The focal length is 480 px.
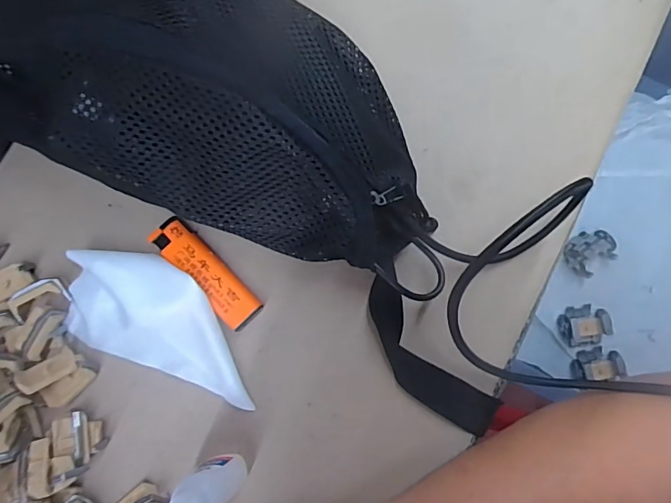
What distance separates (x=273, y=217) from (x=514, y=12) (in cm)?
21.9

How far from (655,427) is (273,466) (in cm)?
21.0

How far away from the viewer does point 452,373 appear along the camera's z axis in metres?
0.283

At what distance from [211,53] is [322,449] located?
22.7cm

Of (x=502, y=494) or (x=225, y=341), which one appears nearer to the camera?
(x=502, y=494)

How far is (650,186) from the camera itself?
1.831 feet

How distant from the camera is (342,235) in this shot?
0.250 m

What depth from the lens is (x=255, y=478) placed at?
0.289m

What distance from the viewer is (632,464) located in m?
0.236

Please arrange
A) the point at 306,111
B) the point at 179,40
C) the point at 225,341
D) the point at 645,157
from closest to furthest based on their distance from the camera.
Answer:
the point at 179,40 → the point at 306,111 → the point at 225,341 → the point at 645,157

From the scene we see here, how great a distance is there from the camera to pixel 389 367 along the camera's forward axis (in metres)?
0.290

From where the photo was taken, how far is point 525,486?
239 mm

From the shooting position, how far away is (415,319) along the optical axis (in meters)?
0.292

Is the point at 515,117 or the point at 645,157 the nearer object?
the point at 515,117

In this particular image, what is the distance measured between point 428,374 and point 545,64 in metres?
0.214

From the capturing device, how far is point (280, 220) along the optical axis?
255mm

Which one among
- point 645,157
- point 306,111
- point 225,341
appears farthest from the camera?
point 645,157

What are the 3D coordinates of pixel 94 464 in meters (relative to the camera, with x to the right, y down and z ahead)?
(-0.148, 0.130, 0.291)

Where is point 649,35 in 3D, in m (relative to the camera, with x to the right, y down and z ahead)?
(0.202, -0.139, 0.305)

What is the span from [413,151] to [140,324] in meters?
0.201

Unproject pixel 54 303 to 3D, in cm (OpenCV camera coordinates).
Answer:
(-18.3, 3.4, 31.0)

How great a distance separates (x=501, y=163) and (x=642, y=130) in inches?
14.51

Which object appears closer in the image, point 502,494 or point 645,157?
point 502,494
